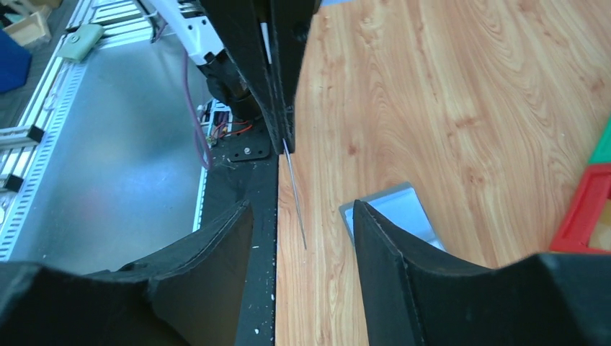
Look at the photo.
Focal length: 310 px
Looking at this photo, what's the depth of the surface at (460,194)? Answer: about 16.0 in
hey which is further back, the surface at (552,60) or the surface at (73,83) Answer: the surface at (73,83)
For this image, determine the depth of the surface at (452,71). Answer: about 19.4 in
